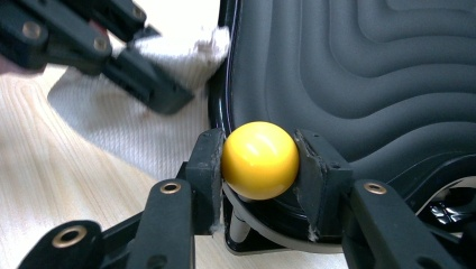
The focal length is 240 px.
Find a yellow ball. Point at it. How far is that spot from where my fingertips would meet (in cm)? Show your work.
Where the fingertips would meet: at (256, 148), depth ≈ 11.2 cm
Yellow ball: at (259, 157), depth ≈ 8.9 cm
Forward = object depth - fingertip depth = 8.9 - 11.2 = -2.3 cm
Right of the fingertips ≈ -0.1 cm
Down from the fingertips ≈ 0.2 cm
Total distance = √(forward² + right² + down²) = √((-2.3)² + (-0.1)² + 0.2²) = 2.3 cm
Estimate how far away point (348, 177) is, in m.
0.072
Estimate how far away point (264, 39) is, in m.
0.162
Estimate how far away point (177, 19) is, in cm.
39.9
